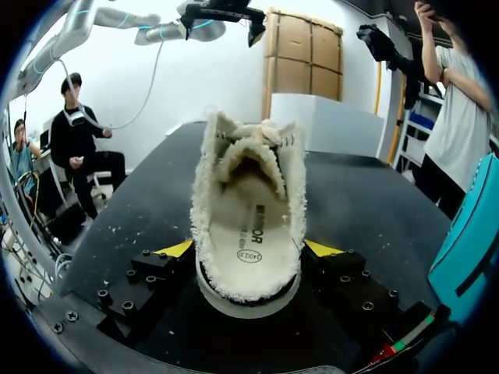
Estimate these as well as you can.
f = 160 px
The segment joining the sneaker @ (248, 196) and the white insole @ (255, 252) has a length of 6 centimetres.
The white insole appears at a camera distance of 11 centimetres.
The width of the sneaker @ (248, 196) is 7 centimetres.
